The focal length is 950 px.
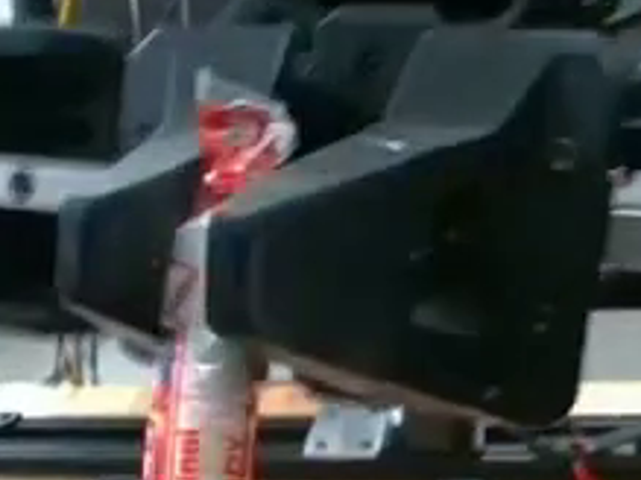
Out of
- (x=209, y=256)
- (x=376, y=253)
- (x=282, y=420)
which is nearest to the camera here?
(x=209, y=256)

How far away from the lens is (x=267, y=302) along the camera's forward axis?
0.101 metres

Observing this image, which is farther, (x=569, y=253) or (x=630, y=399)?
(x=630, y=399)

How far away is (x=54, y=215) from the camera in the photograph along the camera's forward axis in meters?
0.205

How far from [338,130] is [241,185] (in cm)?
6.3

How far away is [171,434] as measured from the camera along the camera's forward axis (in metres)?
0.102

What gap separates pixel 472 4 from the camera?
7.38 inches

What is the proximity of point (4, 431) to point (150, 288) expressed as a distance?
0.656 meters

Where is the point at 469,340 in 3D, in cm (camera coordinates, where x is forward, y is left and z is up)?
(14.3, -2.2, -1.5)

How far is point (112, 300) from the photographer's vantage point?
0.103 meters

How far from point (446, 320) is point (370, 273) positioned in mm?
26

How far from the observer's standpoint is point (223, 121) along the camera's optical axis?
0.405 ft

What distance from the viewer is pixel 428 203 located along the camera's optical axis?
128 millimetres

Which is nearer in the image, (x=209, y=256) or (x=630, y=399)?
(x=209, y=256)

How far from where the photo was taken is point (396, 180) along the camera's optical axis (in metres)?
0.121

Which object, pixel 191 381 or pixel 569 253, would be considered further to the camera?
pixel 569 253

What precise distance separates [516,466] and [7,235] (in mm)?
474

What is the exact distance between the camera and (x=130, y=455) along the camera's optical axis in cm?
65.3

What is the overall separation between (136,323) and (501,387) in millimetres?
65

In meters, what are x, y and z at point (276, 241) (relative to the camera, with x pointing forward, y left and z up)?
(0.102, 0.005, 0.000)

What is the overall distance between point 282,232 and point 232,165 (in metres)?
0.019

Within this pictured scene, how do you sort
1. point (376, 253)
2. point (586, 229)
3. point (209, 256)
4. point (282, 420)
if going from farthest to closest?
point (282, 420) > point (586, 229) > point (376, 253) > point (209, 256)

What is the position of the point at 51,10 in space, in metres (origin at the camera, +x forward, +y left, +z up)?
(1.046, 0.296, 0.250)
